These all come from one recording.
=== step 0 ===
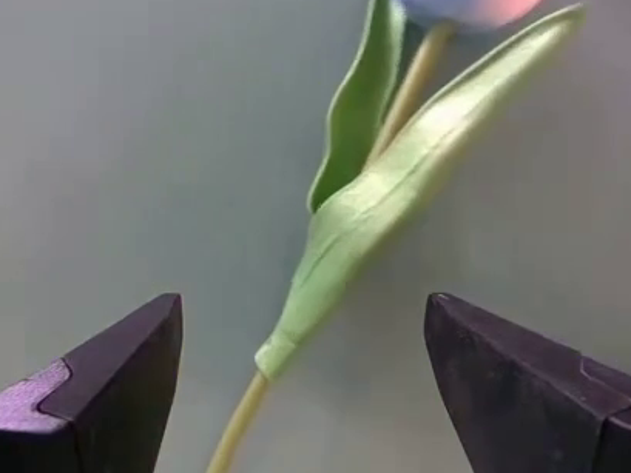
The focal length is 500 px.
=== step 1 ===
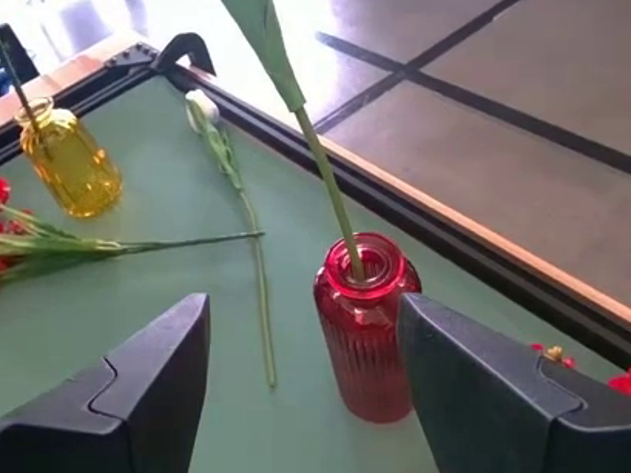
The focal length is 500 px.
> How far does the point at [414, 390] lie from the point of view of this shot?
Looks like 10.1 centimetres.
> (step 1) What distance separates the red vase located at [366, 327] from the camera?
Around 22.6 centimetres.
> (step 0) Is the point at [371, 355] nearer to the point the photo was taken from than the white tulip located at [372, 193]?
no
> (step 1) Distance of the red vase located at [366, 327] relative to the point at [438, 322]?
Around 13.7 centimetres.
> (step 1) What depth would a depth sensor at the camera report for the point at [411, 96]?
Roughly 188.6 centimetres from the viewpoint.
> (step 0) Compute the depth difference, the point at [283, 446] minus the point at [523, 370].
I'd say 6.2 centimetres.
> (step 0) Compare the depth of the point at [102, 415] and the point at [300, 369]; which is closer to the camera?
It looks like the point at [102, 415] is nearer.
